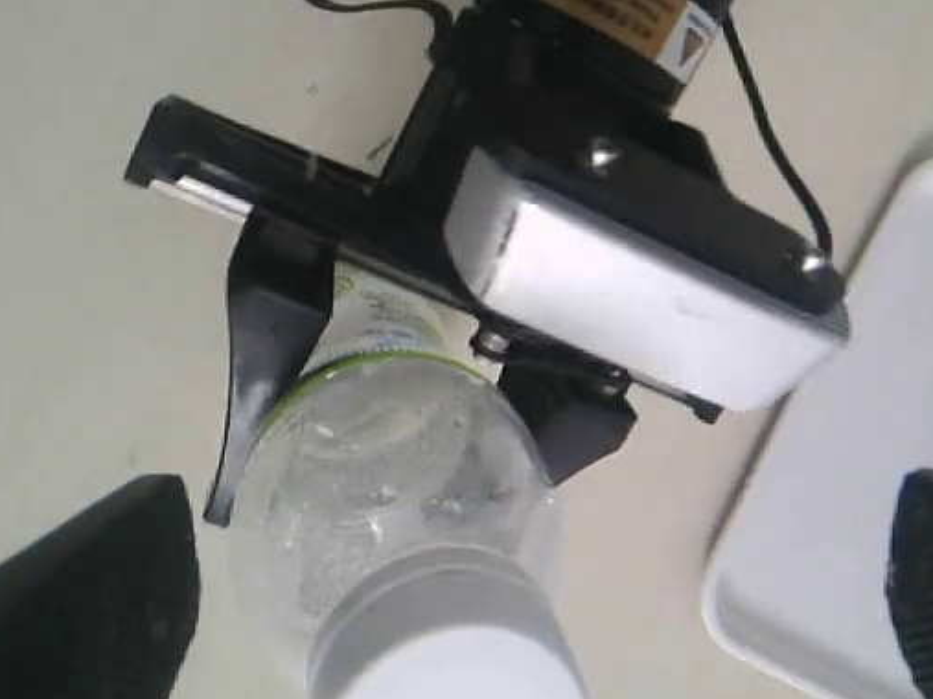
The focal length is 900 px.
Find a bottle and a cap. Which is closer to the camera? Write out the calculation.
Bottle: at (394, 532), depth ≈ 15.8 cm
Cap: at (442, 663), depth ≈ 12.5 cm
Comparison: 12.5 < 15.8
Answer: cap
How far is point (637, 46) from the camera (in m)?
0.201
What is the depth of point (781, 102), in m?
0.419
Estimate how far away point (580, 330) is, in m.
0.154
